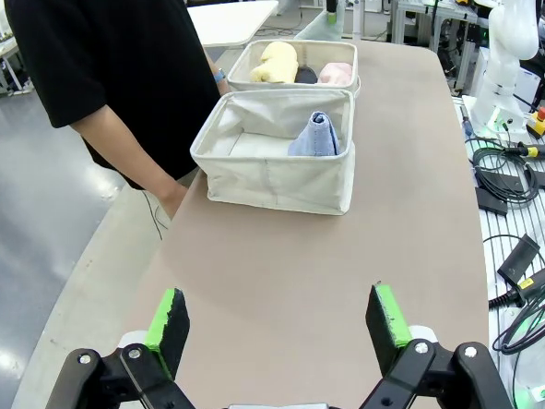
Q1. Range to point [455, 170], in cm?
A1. about 65.1 centimetres

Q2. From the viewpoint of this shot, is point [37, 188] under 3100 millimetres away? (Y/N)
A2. Y

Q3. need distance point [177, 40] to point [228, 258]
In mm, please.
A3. about 475 millimetres

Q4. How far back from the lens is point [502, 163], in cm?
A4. about 83.7 centimetres

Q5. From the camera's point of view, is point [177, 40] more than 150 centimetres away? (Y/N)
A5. N

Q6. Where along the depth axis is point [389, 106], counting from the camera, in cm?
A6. about 80.7 centimetres

